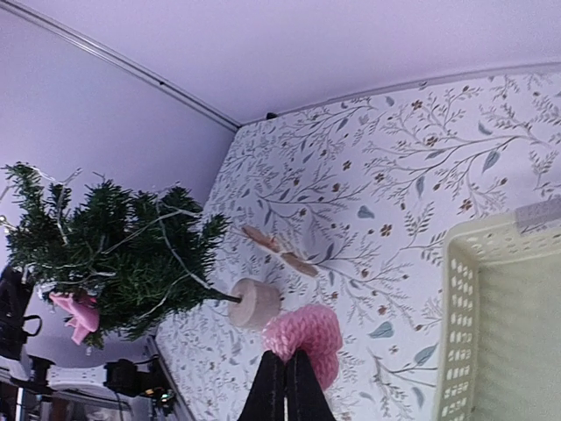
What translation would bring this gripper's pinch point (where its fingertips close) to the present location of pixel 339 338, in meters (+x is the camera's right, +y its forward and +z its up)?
(0.019, 0.006, 0.006)

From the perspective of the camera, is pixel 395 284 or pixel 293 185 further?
pixel 293 185

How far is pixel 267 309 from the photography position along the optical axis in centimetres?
43.6

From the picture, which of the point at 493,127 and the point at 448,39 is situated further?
the point at 448,39

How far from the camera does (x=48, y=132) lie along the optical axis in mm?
625

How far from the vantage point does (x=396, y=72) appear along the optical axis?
43.1 centimetres

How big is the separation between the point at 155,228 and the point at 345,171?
29.3cm

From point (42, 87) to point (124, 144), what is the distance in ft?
1.006

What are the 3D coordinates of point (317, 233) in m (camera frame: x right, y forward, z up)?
(0.055, 0.455, -0.039)

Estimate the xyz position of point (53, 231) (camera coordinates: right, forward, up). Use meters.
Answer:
(-0.261, 0.273, -0.026)

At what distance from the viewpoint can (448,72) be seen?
1.211 feet

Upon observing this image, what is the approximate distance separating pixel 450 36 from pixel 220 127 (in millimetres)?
749

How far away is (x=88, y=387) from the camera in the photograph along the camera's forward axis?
551 mm

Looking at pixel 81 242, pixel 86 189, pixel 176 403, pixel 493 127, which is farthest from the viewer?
pixel 86 189

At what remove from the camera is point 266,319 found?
43.8 cm

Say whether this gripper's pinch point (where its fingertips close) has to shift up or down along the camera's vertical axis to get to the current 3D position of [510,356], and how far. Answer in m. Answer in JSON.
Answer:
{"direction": "down", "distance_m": 0.080}

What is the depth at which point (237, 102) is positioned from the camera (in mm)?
787

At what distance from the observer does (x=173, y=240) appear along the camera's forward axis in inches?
12.87

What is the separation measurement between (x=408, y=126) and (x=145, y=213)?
1.205ft

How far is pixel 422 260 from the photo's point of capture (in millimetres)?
307

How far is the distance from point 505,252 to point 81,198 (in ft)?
2.963

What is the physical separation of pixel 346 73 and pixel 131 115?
614 millimetres

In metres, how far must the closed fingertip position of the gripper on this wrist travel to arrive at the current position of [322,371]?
0.013

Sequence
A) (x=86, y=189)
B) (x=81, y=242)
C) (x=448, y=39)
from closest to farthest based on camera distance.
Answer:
(x=81, y=242), (x=448, y=39), (x=86, y=189)

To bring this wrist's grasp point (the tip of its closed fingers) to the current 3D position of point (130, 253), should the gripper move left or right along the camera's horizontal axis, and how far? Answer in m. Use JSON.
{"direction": "left", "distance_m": 0.162}

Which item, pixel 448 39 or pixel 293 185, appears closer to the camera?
pixel 448 39

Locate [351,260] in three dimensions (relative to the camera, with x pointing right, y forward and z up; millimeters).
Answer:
(92, 387, -70)
